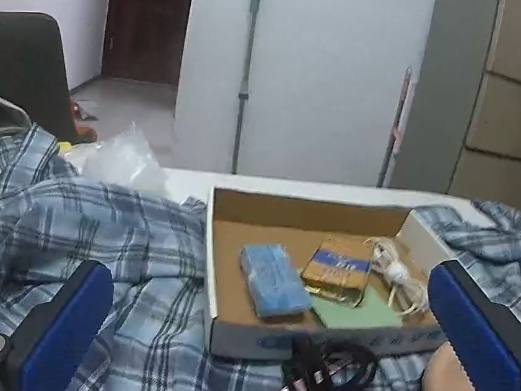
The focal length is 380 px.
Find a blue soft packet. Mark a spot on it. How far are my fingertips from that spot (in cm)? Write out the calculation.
Where the fingertips would meet: at (270, 251), depth ≈ 13.1 cm
Blue soft packet: at (277, 292), depth ≈ 27.4 cm
Forward = object depth - fingertip depth = 27.4 - 13.1 = 14.3 cm
Right of the fingertips ≈ 0.4 cm
Down from the fingertips ≈ 7.1 cm
Total distance = sqrt(forward^2 + right^2 + down^2) = sqrt(14.3^2 + 0.4^2 + 7.1^2) = 16.0 cm
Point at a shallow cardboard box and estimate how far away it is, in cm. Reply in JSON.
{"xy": [239, 219], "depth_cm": 39.2}
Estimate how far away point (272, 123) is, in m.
1.487
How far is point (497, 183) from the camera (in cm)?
111.6
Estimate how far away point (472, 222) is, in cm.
53.3
